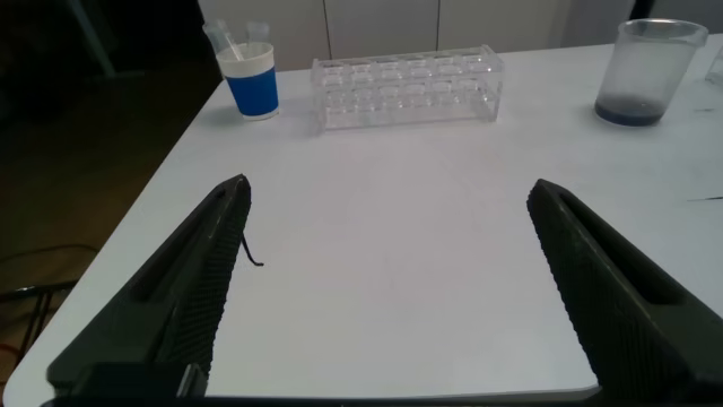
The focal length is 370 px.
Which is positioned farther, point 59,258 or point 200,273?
point 59,258

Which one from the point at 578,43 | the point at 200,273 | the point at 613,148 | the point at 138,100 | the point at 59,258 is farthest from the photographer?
the point at 138,100

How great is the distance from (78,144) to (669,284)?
9.388 feet

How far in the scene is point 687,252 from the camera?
0.297 meters

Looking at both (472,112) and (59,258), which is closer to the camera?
(472,112)

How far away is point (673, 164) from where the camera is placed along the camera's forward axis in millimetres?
383

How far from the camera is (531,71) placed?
0.588 m

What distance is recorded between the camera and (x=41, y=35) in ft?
8.756

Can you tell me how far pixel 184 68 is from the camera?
10.225 ft

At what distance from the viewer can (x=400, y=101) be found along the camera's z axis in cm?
47.3

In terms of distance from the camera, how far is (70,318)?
300 mm

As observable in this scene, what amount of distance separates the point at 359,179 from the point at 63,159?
2.450m

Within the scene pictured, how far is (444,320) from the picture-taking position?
0.888 ft

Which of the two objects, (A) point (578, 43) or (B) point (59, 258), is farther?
(B) point (59, 258)

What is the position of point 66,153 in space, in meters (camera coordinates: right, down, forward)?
(-1.752, -0.297, 2.192)

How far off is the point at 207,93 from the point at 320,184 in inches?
102.66

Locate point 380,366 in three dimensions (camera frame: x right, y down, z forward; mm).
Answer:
(17, 113, 249)

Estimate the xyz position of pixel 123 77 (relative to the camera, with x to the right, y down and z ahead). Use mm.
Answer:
(-1967, -1061, 3079)

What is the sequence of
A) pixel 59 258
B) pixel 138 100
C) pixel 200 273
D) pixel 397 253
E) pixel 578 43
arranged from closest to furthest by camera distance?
pixel 200 273
pixel 397 253
pixel 578 43
pixel 59 258
pixel 138 100

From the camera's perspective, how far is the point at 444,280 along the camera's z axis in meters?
0.297

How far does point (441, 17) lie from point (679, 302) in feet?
4.666

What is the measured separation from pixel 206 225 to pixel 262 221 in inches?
11.14

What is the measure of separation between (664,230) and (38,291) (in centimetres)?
138.5
